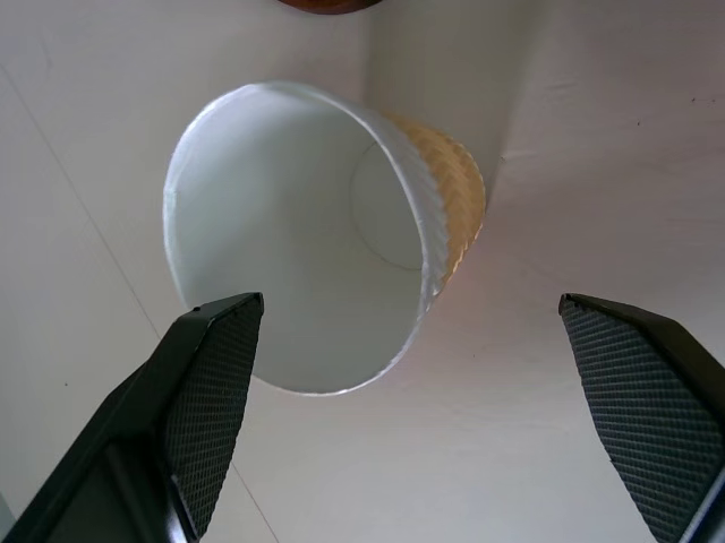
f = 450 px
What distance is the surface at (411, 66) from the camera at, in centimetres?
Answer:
Around 16.1 cm.
